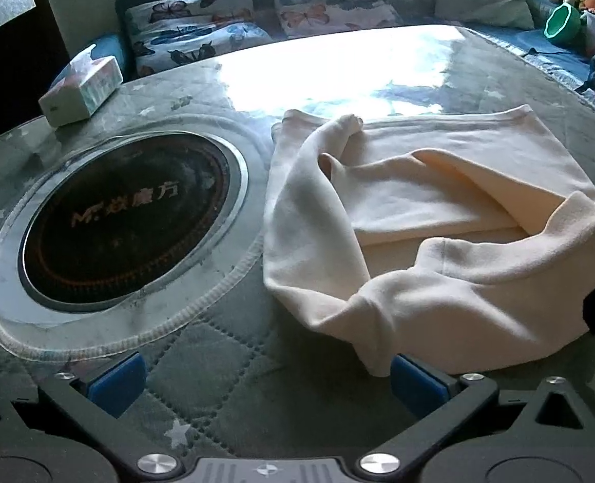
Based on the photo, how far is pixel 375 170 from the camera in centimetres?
29.7

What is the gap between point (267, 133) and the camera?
38.4cm

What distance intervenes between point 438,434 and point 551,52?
6.578 ft

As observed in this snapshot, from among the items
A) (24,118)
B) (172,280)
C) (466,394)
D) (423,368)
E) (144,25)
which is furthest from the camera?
(24,118)

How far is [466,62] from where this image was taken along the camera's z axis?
488 mm

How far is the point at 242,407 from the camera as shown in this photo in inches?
7.59

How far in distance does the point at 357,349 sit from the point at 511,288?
94mm

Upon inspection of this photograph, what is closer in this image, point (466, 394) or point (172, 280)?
point (466, 394)

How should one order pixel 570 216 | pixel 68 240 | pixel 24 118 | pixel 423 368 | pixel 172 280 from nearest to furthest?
pixel 423 368, pixel 570 216, pixel 172 280, pixel 68 240, pixel 24 118

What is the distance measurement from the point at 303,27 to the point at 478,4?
3.419 ft

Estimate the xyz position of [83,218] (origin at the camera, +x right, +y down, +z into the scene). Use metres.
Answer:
(-0.206, -0.025, 0.330)

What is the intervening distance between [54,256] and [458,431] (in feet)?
1.132

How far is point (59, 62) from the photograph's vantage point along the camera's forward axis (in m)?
1.683

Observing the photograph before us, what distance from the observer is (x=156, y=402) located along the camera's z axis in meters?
0.198

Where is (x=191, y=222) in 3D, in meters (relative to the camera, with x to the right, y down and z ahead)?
(-0.086, -0.016, 0.304)

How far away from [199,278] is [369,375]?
0.438ft

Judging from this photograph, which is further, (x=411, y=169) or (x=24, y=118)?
(x=24, y=118)

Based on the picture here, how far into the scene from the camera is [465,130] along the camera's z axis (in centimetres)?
34.4

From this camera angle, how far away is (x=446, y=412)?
3.08 inches

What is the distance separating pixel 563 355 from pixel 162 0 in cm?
195.5

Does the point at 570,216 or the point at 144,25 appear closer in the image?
the point at 570,216

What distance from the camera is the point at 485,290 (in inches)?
7.46

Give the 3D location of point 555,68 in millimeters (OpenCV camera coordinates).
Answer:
(1108, -745, 1231)
